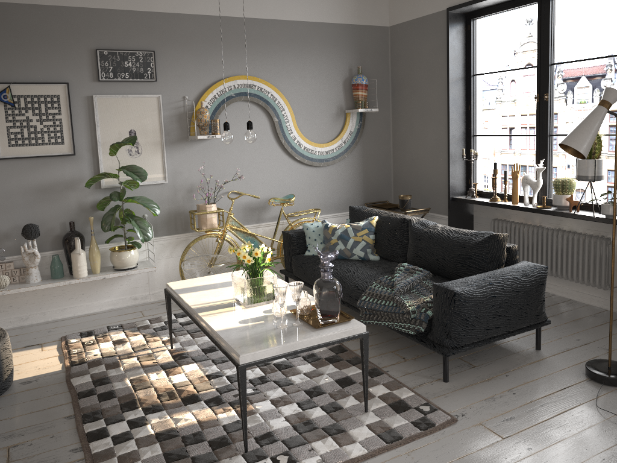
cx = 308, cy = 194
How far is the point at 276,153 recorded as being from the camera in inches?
214

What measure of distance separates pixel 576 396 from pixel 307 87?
3728 mm

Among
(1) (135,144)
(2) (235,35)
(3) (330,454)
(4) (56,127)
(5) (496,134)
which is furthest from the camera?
(5) (496,134)

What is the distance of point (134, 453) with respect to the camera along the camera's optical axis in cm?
257

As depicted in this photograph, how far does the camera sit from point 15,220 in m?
4.38

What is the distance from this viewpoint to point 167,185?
16.2 feet

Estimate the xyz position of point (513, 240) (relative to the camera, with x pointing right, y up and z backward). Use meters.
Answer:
(1.90, -0.42, -4.94)

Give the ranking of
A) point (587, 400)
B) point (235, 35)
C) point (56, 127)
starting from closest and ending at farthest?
1. point (587, 400)
2. point (56, 127)
3. point (235, 35)

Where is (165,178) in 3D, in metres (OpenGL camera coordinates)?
(-1.32, 0.15, -4.91)

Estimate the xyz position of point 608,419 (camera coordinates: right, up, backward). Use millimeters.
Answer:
(1542, -1153, -2742)

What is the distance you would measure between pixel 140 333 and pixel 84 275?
0.73 m

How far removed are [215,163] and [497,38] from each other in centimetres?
4293

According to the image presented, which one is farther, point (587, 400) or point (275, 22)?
point (275, 22)

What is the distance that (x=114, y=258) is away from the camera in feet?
14.9

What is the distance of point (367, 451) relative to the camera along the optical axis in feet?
8.28

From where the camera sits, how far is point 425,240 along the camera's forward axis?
402 centimetres

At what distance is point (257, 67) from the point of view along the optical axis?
17.3 ft

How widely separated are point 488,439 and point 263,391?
4.16ft

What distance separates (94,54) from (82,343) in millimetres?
2381

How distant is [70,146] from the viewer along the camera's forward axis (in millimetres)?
4512

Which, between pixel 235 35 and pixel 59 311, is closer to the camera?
pixel 59 311

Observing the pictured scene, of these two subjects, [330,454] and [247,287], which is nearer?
[330,454]

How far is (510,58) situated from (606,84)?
8.36m
